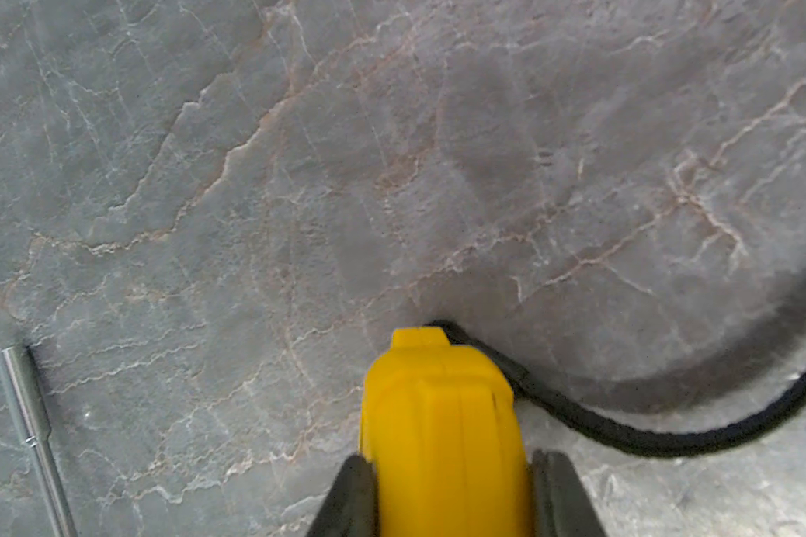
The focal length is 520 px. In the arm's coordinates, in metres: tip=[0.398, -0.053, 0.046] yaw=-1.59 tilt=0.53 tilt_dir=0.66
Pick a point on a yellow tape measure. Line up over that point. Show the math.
Yellow tape measure: pixel (438, 405)
Where the gripper would land: (450, 490)
Error right in the image ≈ 0.003 m
Error up in the image ≈ 0.020 m
Image right, in the arm's axes = (cos(yaw), sin(yaw)) = (cos(-1.59), sin(-1.59)) = (-0.019, -1.000)
Image up, in the arm's axes = (-sin(yaw), cos(yaw)) = (1.000, -0.019)
Move = error right × image right + error up × image up = 0.003 × (-0.019, -1.000) + 0.020 × (1.000, -0.019) = (0.020, -0.003) m
Target = tip + move = (0.398, -0.053) + (0.020, -0.003) = (0.418, -0.056) m
Distance to move = √(0.020² + (-0.003)²) = 0.02022 m
Already lined up (within 0.02 m)? 0.02022 ≥ 0.02, so no
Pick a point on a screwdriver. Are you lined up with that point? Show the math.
Screwdriver: pixel (52, 484)
Where the gripper would land: (450, 490)
Error right in the image ≈ -0.167 m
Error up in the image ≈ -0.052 m
Image right, in the arm's axes = (cos(yaw), sin(yaw)) = (cos(-1.59), sin(-1.59)) = (-0.019, -1.000)
Image up, in the arm's axes = (-sin(yaw), cos(yaw)) = (1.000, -0.019)
Move = error right × image right + error up × image up = -0.167 × (-0.019, -1.000) + (-0.052) × (1.000, -0.019) = (-0.049, 0.168) m
Target = tip + move = (0.398, -0.053) + (-0.049, 0.168) = (0.349, 0.115) m
Distance to move = √((-0.049)² + 0.168²) = 0.175 m
Lined up (within 0.02 m)? 0.175 ≥ 0.02, so no
